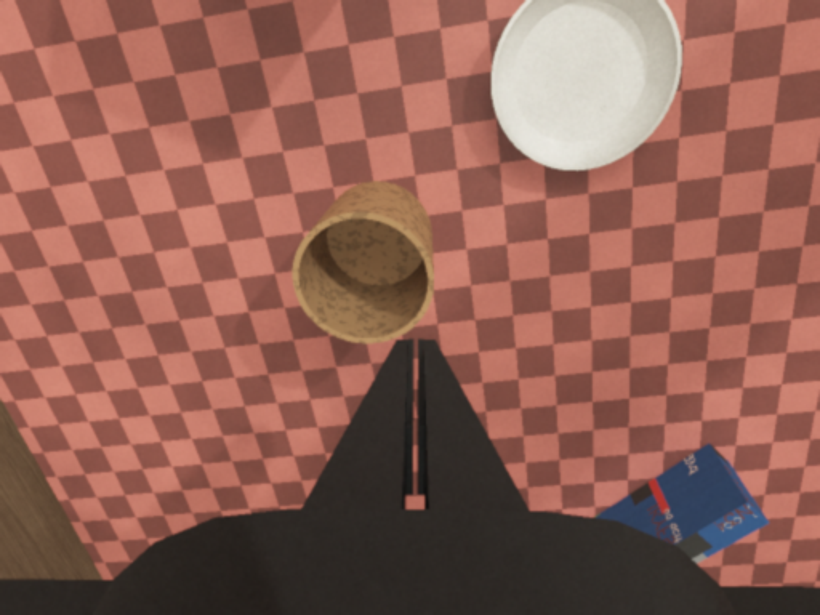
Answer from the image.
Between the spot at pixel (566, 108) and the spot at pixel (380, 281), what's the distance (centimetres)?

8.0

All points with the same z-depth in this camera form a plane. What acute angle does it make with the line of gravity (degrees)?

64

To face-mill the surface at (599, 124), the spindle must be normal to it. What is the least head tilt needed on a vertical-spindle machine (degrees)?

0

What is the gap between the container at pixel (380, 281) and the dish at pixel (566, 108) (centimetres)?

3.4

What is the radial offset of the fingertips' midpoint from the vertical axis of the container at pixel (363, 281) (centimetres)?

1.7

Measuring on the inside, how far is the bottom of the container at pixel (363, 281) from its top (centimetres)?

3.5

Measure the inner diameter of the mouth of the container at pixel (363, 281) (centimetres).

3.6

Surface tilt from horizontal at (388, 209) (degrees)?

88

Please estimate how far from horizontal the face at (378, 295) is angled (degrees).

88

